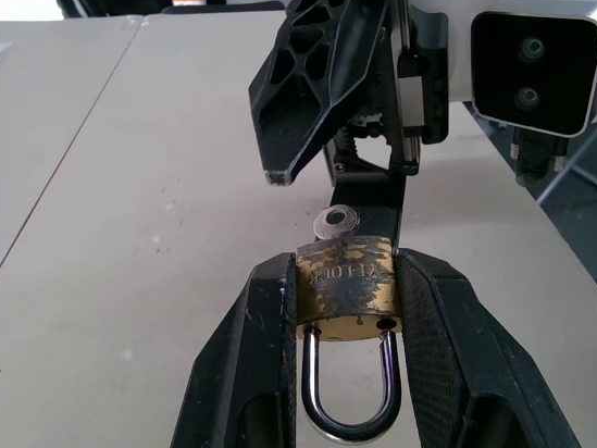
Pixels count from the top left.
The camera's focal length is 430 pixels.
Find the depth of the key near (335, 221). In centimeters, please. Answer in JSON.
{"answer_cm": 11.2}

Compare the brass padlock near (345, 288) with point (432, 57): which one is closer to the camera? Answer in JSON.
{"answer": "brass padlock near (345, 288)"}

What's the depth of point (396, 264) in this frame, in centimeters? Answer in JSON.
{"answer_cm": 9.9}

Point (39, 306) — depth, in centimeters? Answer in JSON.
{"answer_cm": 25.7}

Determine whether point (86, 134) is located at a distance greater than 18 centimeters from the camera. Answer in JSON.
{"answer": true}

